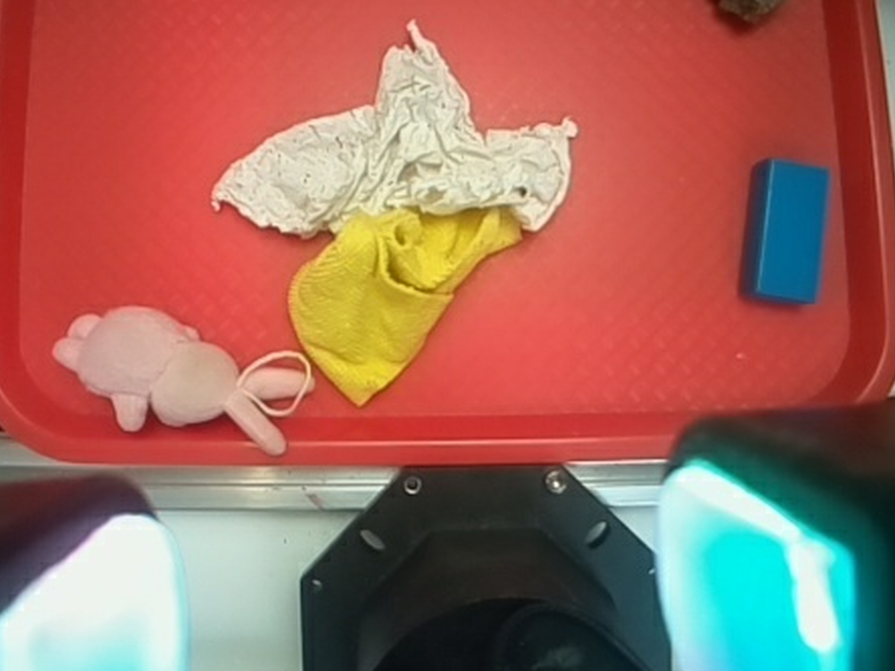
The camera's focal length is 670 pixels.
Longest side of the blue block — how long in inches?
2.7 in.

Could you work out the distance between the tray seen at x=119, y=31 and the blue block seen at x=783, y=230 in inches?
13.0 in.

How much distance separates the camera from the blue block in inches?
11.9 in.

